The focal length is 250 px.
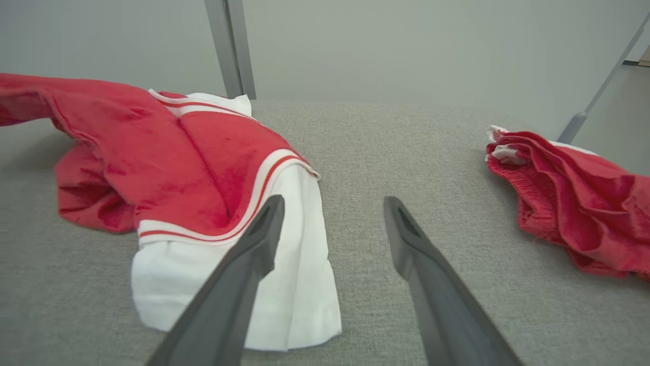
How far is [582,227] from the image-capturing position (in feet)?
0.510

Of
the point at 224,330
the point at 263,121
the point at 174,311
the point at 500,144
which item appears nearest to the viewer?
the point at 224,330

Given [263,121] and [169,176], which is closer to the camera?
[169,176]

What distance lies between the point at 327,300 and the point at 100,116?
206 millimetres

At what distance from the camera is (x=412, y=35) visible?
57.2 cm

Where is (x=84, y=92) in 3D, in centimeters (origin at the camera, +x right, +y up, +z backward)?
(-18.7, 7.0, -18.8)

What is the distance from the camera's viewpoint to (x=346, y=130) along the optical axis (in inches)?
11.64

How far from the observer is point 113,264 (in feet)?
0.520

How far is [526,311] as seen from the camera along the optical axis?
0.146 meters

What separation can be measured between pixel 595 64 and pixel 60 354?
105.5 cm

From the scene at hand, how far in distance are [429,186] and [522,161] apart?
83 millimetres

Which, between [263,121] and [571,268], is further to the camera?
[263,121]

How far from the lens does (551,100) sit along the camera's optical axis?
673 mm

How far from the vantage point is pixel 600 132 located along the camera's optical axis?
0.742m

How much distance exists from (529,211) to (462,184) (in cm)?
6.0

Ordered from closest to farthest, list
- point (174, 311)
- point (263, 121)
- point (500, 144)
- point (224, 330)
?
point (224, 330) < point (174, 311) < point (500, 144) < point (263, 121)

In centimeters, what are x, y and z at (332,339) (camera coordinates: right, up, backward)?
(0.5, -8.4, -13.2)

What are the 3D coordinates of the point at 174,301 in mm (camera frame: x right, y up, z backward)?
(-74, -59, -122)

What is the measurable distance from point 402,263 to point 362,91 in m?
0.625

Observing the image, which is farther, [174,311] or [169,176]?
[169,176]

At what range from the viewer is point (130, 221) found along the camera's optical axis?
0.569 ft

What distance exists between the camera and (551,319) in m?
0.141

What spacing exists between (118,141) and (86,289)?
0.098 m
